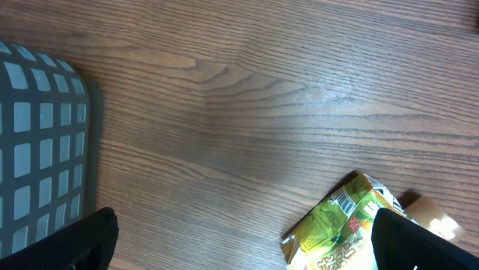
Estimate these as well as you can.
Question: What is the depth gap between the gripper fingertips and the green packet, along the approach direction only?
Answer: Around 10.9 cm.

Question: Does the green packet lie left or right of the jaws?
Answer: Right.

